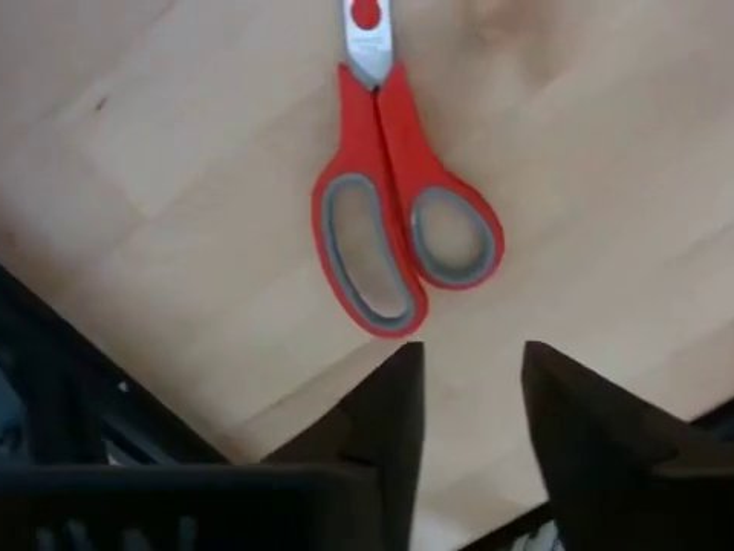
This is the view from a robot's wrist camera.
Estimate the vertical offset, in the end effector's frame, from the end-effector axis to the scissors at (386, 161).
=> You'd move 1.4 inches up.
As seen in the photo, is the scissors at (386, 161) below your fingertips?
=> No.
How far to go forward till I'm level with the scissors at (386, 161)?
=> 3.5 inches in the pointing direction.
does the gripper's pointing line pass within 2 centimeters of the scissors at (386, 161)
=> No
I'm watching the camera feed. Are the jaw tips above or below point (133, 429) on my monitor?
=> In the photo, the jaw tips are above point (133, 429).
